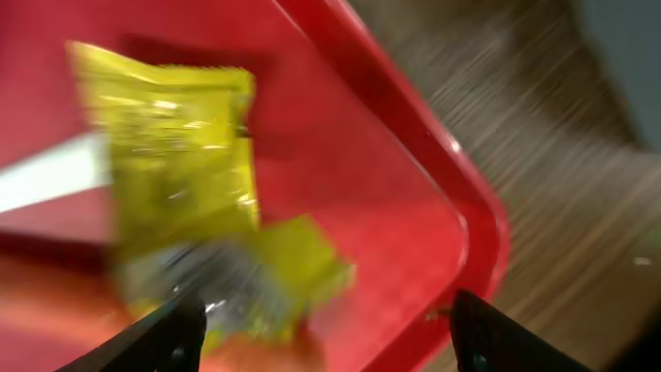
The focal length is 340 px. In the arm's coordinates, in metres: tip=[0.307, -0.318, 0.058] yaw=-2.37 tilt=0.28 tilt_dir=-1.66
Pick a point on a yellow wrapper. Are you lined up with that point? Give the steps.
Yellow wrapper: at (185, 155)
Spot straight below the gripper: (300, 228)
Error right in the picture ≈ -0.042 m
Error up in the picture ≈ 0.037 m
Picture right, in the arm's axes = (cos(yaw), sin(yaw)) = (cos(-2.37), sin(-2.37)) = (-0.717, -0.697)
Picture up, in the arm's axes = (-sin(yaw), cos(yaw)) = (0.697, -0.717)
Move = error right × picture right + error up × picture up = -0.042 × (-0.717, -0.697) + 0.037 × (0.697, -0.717) = (0.056, 0.003) m
Goal = tip + move = (0.307, -0.318) + (0.056, 0.003) = (0.363, -0.315) m
Length of the move = √(0.056² + 0.003²) = 0.056 m
Lined up (within 0.02 m)? 0.056 ≥ 0.02, so no
